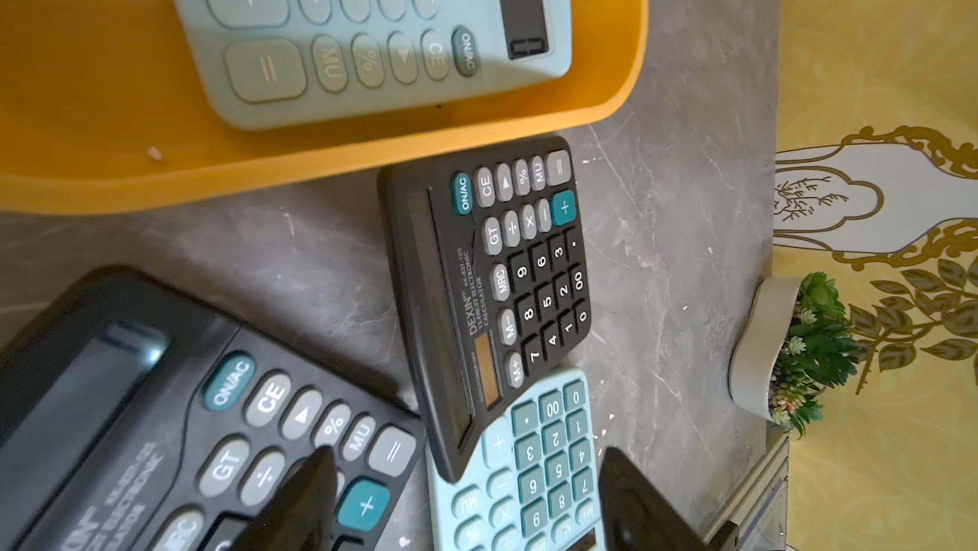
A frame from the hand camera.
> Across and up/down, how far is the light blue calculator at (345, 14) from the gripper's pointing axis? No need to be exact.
Aligning the claw with the light blue calculator at (345, 14) in the end effector's frame takes 4 centimeters left and 10 centimeters up.
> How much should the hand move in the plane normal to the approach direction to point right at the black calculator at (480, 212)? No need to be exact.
1 centimeter right and 2 centimeters up should do it.
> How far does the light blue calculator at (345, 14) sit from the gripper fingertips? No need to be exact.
The gap is 14 centimeters.
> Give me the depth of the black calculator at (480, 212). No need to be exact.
Depth: 18 centimeters.
